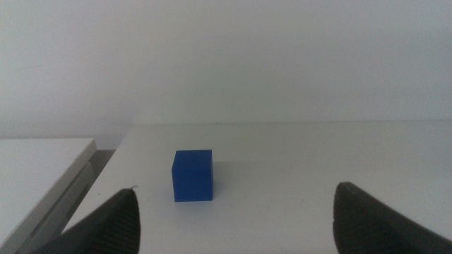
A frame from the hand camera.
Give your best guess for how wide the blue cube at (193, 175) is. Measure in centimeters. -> 5.2
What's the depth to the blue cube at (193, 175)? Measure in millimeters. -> 407
